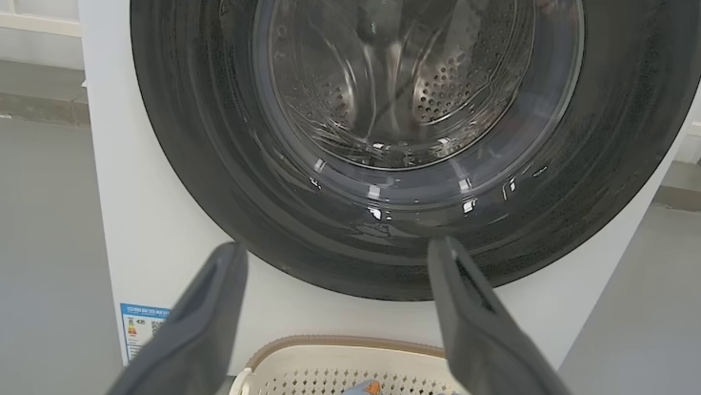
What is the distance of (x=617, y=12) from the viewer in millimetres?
356

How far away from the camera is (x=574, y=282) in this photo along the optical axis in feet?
1.79

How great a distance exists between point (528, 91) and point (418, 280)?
0.21 metres

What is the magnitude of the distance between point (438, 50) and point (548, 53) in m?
0.10

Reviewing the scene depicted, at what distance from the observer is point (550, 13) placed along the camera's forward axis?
0.38 m

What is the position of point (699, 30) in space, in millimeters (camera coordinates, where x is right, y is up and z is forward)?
(265, 126, 346)

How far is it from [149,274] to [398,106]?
0.32 metres

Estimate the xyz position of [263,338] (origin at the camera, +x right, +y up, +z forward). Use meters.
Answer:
(-0.104, -0.166, 0.572)

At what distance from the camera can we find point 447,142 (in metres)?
0.48

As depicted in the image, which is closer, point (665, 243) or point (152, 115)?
point (152, 115)

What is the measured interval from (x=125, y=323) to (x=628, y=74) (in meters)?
0.57

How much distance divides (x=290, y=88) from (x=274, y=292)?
23.0cm

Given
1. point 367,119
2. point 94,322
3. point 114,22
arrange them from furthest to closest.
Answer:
point 94,322 → point 367,119 → point 114,22

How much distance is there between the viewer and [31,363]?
60.1cm

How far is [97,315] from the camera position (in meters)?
0.68

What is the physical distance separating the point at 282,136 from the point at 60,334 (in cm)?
45.5

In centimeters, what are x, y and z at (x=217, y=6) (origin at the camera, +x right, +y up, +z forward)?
(-10.5, 15.0, 36.3)

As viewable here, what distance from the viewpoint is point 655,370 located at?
768mm

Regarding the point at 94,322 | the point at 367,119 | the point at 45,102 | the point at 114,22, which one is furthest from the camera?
the point at 45,102

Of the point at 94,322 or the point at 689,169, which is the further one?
the point at 689,169

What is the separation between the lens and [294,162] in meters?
0.45

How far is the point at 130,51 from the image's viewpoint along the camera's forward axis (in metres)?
0.39
